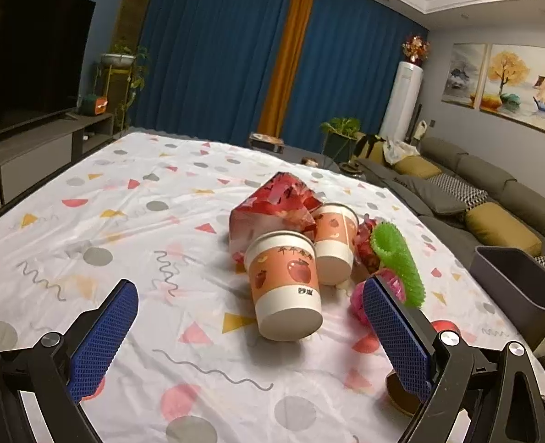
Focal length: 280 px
The depth of the spot at pixel (427, 93) is 9.8 ft.
The z-distance from the camera to the spot at pixel (349, 22) is 9.1 ft.
The spot at pixel (321, 90) and the spot at pixel (228, 268) are 11.0 ft apart.
Between the spot at pixel (478, 208) and the spot at pixel (335, 208), the one that lies farther from the camera is the spot at pixel (478, 208).
